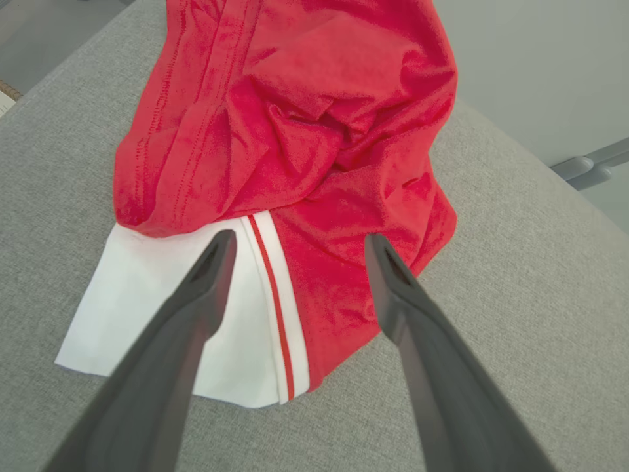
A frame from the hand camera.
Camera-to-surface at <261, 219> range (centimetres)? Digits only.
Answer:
18.5
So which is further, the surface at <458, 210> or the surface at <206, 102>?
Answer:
surface at <458, 210>
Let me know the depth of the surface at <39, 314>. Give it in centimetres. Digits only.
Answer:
14.5
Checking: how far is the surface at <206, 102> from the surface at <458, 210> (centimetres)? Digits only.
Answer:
19.4
